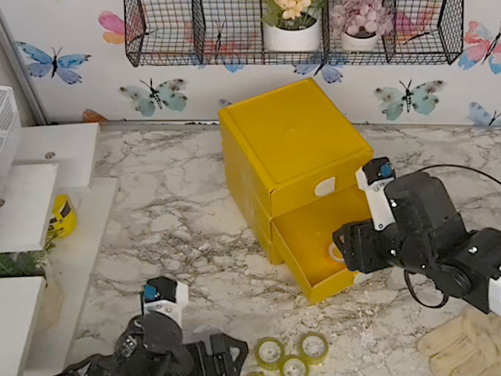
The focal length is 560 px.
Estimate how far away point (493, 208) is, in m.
1.098
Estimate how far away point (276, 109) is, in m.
0.960
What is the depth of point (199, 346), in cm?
64.5
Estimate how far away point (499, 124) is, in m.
1.259
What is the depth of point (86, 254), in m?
1.019
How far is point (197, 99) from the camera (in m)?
1.229
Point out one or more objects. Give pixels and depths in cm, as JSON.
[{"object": "yellow toy on shelf", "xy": [64, 213], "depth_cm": 99.2}, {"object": "beige work glove", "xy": [480, 356], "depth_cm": 90.0}, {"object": "white stepped shelf", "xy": [63, 216], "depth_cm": 99.7}]
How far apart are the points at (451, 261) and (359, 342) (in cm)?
38.0
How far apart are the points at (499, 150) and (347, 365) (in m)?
0.592
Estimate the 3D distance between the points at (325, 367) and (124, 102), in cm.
71.4
